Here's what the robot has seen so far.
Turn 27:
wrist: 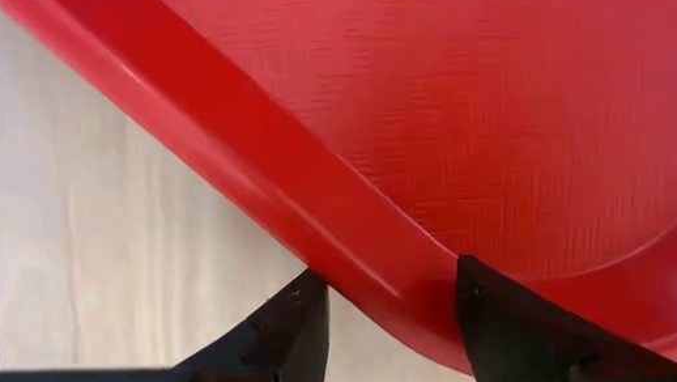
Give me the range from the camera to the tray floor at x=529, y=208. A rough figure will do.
Roughly 108 mm
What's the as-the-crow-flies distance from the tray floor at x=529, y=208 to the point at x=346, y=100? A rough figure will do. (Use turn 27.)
Roughly 55 mm
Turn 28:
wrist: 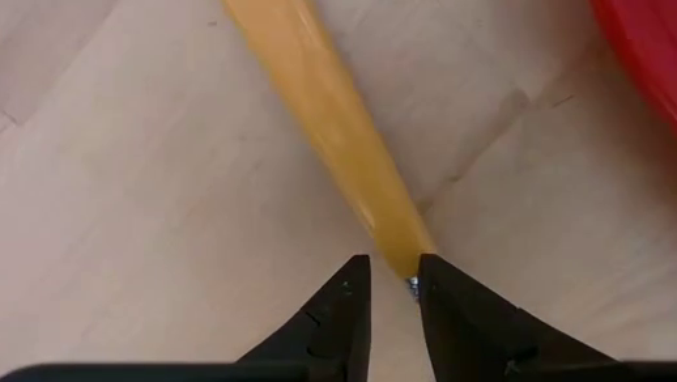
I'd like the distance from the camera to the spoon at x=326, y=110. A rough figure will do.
Roughly 105 mm
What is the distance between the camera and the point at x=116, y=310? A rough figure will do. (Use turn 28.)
Roughly 121 mm
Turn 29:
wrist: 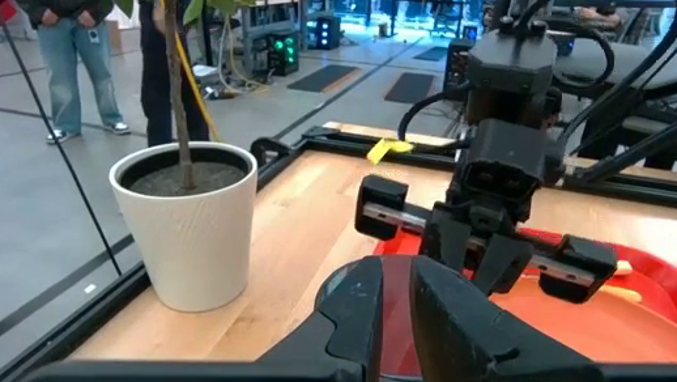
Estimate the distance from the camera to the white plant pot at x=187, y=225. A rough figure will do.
Roughly 368 mm
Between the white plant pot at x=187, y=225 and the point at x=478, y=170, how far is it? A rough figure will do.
Roughly 244 mm
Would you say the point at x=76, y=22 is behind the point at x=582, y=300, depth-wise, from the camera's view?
Yes
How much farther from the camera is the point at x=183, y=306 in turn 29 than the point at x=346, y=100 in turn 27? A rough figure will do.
319 mm
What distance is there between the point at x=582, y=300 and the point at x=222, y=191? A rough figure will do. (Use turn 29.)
Roughly 299 mm
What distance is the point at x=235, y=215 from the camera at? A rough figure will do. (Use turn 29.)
Roughly 392 mm
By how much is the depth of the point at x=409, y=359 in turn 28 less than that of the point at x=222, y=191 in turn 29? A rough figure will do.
245 mm
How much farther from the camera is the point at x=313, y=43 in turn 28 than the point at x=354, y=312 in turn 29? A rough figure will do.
29 mm
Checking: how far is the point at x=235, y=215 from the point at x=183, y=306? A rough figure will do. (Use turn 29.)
Roughly 115 mm
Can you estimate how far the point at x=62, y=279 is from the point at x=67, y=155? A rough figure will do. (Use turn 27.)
Roughly 35 mm
